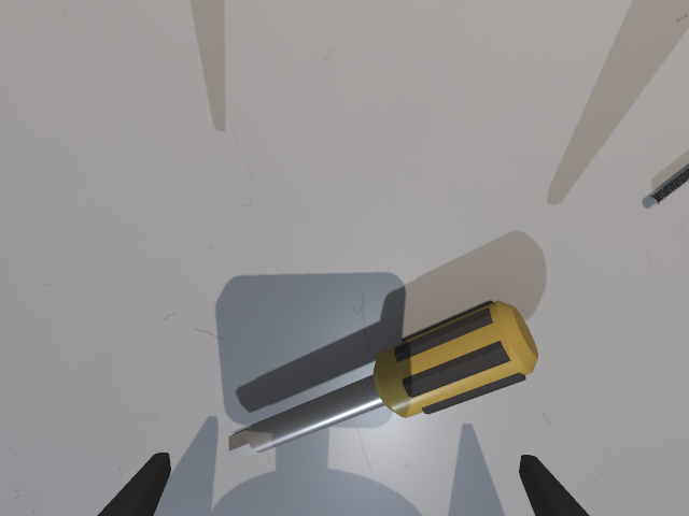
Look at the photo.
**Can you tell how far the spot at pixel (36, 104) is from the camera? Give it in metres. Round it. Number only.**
0.14

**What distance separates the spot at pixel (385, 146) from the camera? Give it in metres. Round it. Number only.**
0.13

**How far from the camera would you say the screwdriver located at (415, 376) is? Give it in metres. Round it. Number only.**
0.13

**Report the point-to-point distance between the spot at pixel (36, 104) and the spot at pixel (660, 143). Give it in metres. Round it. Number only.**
0.16

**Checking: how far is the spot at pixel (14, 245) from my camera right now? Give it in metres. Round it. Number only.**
0.16

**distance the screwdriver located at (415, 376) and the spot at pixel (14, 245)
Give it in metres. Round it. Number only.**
0.13

